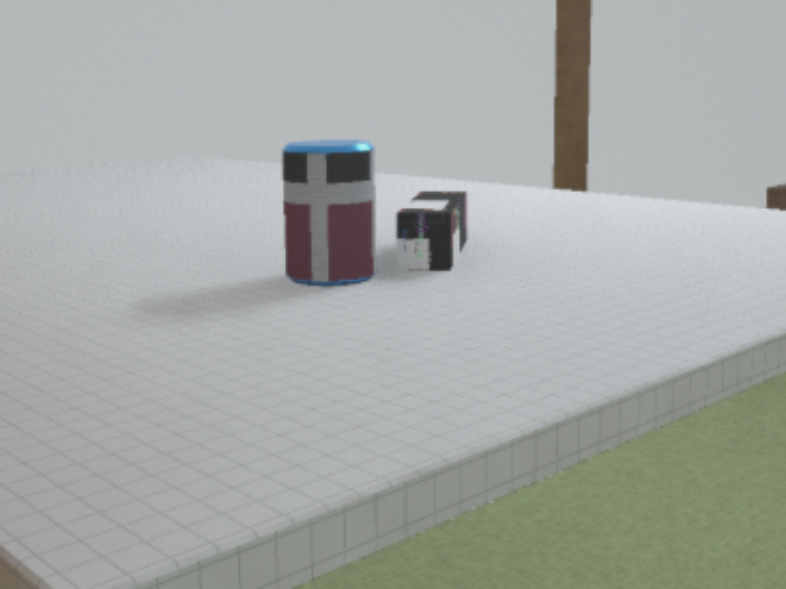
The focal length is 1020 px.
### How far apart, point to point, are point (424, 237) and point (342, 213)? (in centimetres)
9.3

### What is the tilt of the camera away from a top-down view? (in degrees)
77

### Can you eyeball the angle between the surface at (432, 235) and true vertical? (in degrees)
0

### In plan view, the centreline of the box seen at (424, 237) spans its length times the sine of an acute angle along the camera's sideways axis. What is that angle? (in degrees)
9

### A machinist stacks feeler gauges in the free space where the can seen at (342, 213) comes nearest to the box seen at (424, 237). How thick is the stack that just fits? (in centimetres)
2.3

